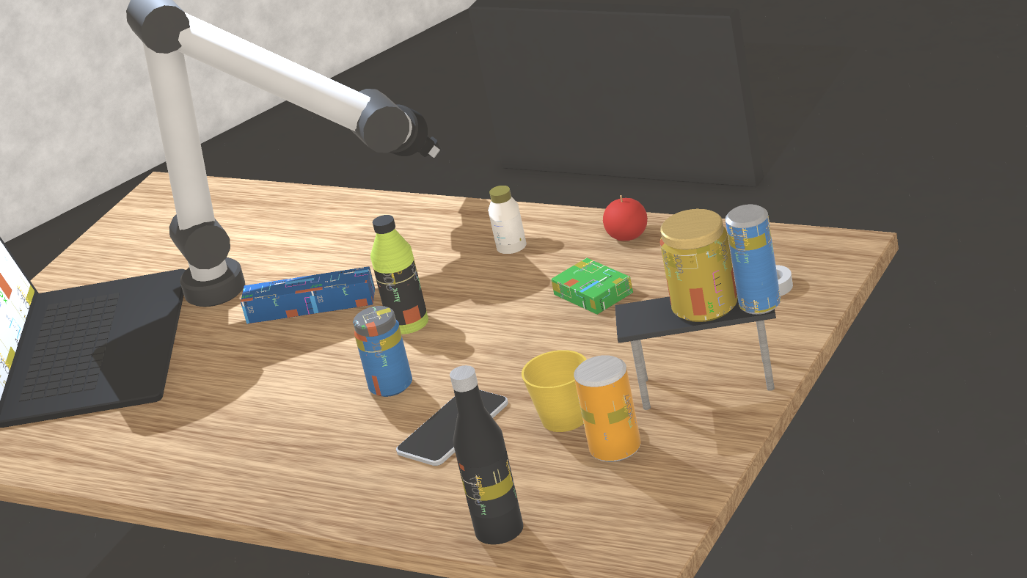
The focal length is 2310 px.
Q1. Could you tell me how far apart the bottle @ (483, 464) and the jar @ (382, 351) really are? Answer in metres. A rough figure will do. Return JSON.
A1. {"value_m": 0.4}

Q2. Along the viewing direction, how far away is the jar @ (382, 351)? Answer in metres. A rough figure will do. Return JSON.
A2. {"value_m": 3.1}

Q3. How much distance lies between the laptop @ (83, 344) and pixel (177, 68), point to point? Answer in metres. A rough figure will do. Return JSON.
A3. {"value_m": 0.4}

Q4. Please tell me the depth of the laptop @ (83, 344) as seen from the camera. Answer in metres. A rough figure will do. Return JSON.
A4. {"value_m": 3.4}

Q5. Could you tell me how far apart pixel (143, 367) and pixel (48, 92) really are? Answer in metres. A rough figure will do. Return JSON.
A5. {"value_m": 2.6}

